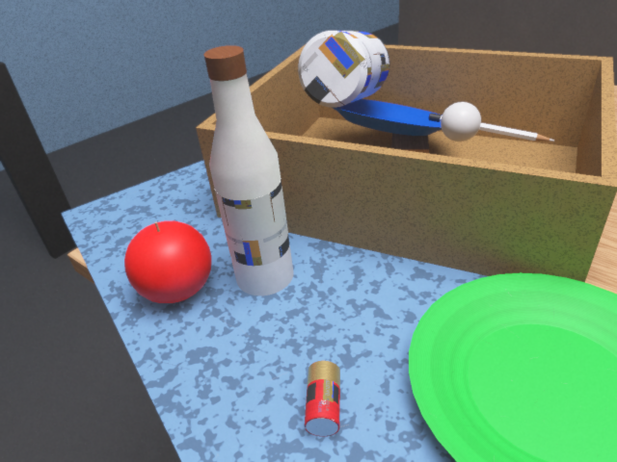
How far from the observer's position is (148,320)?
1.572ft

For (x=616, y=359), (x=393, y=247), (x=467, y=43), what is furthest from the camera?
(x=467, y=43)

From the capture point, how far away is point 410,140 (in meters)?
0.624

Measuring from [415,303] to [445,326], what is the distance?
0.159 feet

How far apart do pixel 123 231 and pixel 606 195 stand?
506 mm

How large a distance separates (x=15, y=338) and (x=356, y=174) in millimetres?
1692

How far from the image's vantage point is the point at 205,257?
1.561ft

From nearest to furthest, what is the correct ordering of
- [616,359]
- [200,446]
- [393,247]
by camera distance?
[200,446], [616,359], [393,247]

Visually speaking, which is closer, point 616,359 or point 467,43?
point 616,359

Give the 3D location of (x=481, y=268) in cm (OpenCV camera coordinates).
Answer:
(17.0, 3.6, 48.6)

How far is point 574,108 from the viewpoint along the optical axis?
63.6 centimetres

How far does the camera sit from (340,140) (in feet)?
2.414

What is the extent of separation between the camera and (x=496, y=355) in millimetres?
410

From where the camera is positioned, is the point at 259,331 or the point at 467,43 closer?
the point at 259,331

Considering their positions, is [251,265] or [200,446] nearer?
[200,446]

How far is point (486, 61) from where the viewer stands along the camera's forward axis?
25.46 inches

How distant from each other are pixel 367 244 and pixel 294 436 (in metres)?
0.224

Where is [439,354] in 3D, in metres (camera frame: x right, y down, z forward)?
(0.106, 0.101, 0.404)

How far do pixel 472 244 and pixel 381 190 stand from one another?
10.2 cm

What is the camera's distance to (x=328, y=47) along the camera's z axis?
0.547 m

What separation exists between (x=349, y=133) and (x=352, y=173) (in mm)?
282

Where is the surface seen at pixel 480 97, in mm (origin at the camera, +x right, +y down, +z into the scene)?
(235, -182, 678)

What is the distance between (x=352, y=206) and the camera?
509 mm
